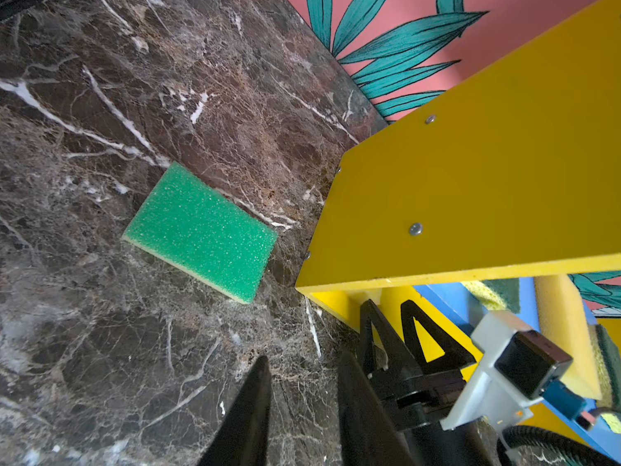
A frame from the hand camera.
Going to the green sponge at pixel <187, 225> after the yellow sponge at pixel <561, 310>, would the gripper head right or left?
left
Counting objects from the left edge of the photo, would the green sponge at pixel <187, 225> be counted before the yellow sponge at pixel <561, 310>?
yes
